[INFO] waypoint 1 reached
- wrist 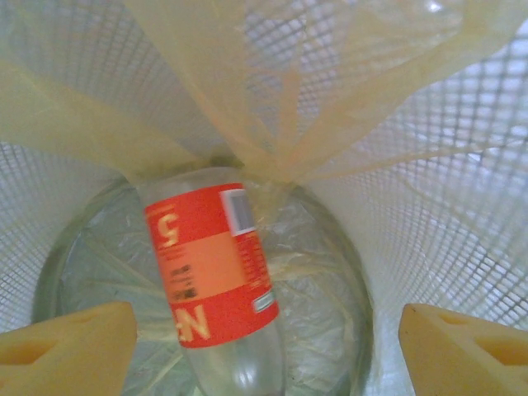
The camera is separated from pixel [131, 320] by 3.6 in.
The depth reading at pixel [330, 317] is 8.6 in.
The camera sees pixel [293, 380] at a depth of 8.5 in.
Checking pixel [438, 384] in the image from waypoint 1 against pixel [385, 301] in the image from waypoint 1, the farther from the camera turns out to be pixel [385, 301] in the image from waypoint 1.
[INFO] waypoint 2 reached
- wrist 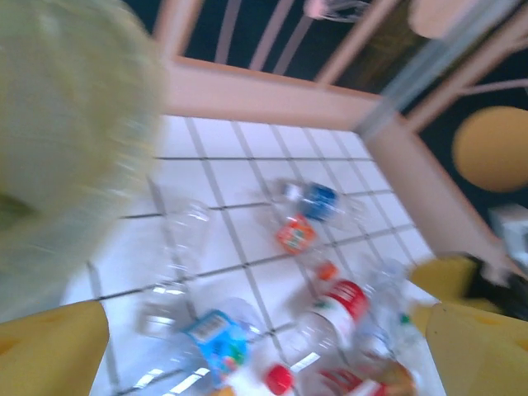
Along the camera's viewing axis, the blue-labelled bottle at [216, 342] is 12.9 in out.
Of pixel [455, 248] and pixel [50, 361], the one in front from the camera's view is pixel [50, 361].
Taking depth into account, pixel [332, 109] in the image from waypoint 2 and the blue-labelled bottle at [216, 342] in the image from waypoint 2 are 25.0 in apart.
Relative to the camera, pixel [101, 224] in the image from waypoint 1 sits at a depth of 8.7 in.
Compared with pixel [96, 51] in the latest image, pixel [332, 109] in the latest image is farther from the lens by 23.8 in.
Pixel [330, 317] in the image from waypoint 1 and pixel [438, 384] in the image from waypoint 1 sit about 5.8 in from each other.
